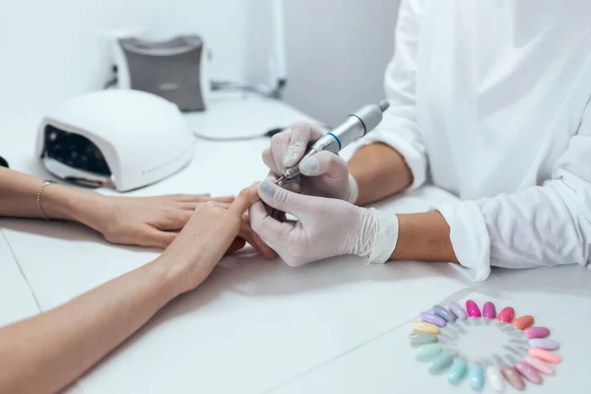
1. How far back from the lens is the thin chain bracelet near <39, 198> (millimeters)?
Roughly 1008 mm.
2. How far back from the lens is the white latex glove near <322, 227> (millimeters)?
Roughly 919 mm.
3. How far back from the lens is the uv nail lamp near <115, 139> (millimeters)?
Roughly 1092 mm.
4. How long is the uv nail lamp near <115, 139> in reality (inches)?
Roughly 8 in.
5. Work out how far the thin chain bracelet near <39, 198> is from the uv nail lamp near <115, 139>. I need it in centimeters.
Roughly 14 cm.
